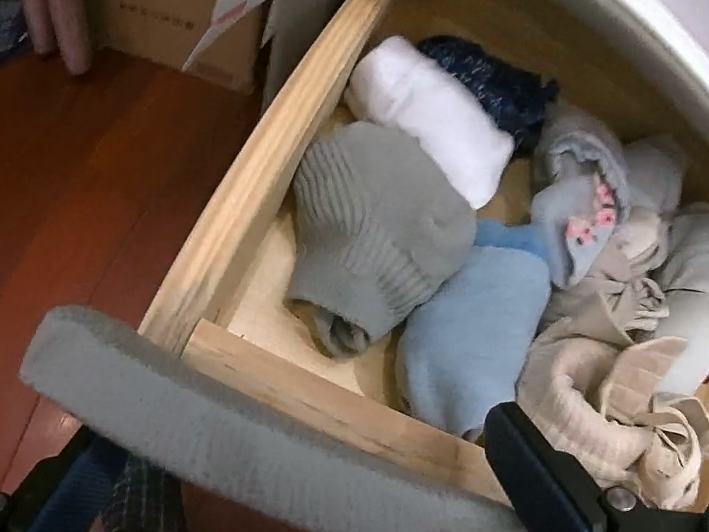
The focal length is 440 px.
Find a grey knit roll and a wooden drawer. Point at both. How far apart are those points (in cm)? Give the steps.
Grey knit roll: pixel (385, 227), depth: about 17.2 cm
Wooden drawer: pixel (203, 316), depth: about 12.9 cm
Gap in the image plane: about 7.1 cm
Depth gap = 17.2 - 12.9 = 4.3 cm
Distance = sqrt(gap in the image plane^2 + depth gap^2) = sqrt(7.1^2 + 4.3^2) = 8.3 cm
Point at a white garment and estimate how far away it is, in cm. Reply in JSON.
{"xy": [400, 89], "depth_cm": 19.1}
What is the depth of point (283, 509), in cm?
7.8
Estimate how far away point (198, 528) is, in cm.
46.1
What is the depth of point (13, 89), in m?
0.557
